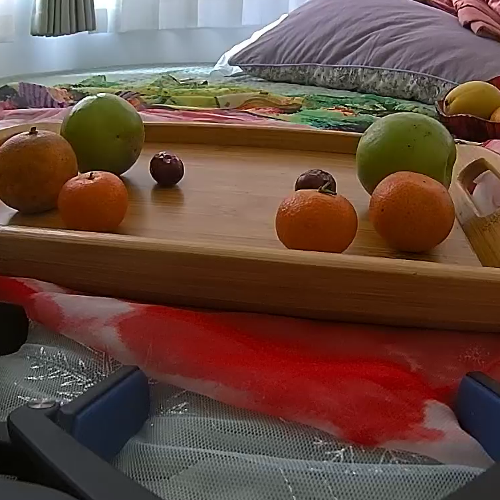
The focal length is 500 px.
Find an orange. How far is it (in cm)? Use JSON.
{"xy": [411, 210], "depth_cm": 21.7}
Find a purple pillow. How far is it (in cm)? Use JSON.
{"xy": [345, 39], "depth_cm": 97.8}
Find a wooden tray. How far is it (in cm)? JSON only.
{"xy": [183, 267], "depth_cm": 18.0}
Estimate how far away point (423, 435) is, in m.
0.12
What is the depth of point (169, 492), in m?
0.11
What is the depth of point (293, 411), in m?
0.14
